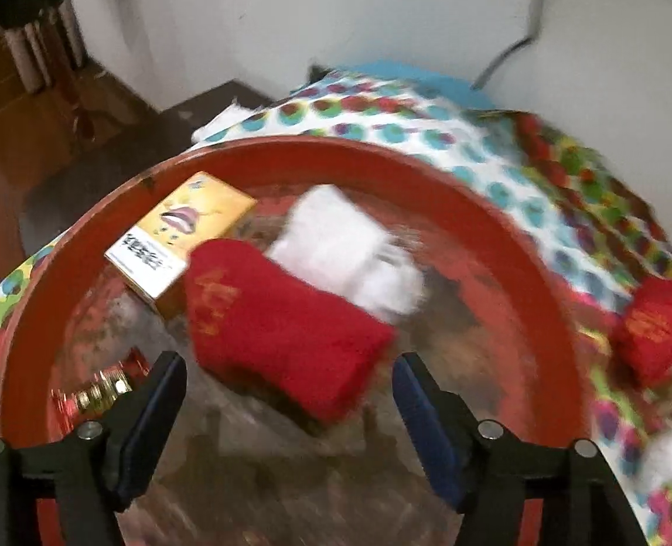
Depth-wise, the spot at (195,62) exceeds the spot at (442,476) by 64.8 cm.
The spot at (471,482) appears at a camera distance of 6.4 cm.
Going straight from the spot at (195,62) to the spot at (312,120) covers 66.0 cm.
